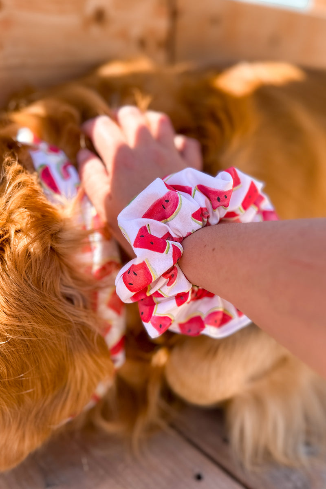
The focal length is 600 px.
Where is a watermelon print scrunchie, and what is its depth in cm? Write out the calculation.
Location: (165, 247)
Opposite edges: (156, 335), (206, 174)
Size in the image = √((206 - 156)² + (335 - 174)²) = 169 px
Actual size ≈ 11.5 cm
Depth = focal length · actual size / size in the image = 600 · 11.5 / 169 = 40.8 cm
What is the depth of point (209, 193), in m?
0.41
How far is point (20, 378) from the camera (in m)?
0.42
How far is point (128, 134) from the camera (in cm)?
51.2
